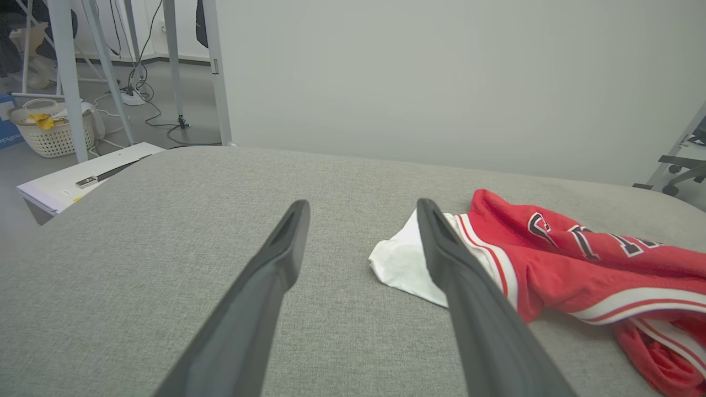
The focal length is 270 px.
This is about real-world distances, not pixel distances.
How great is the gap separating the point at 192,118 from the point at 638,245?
1.65m

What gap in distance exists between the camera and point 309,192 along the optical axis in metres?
0.34

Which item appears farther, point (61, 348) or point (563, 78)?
point (563, 78)

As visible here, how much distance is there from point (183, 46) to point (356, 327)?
2933mm

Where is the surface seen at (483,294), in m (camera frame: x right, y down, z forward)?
(0.034, 0.027, 0.068)

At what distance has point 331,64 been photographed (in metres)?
0.58

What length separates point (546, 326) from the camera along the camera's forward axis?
0.22m

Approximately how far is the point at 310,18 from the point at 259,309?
602 millimetres

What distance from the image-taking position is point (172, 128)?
1280 millimetres

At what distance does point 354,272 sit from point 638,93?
0.77 metres

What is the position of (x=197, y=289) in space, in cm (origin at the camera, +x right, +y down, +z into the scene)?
(-12.3, 8.0, 21.2)

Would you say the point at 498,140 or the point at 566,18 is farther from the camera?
the point at 498,140

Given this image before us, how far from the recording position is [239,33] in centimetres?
56.1

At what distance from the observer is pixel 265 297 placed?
70 mm

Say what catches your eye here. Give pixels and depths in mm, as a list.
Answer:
- pale woven basket (52, 140): 911 mm

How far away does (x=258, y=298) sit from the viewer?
0.07 metres

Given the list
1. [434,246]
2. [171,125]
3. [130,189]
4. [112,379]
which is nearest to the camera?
[434,246]

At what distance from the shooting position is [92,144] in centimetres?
104.6
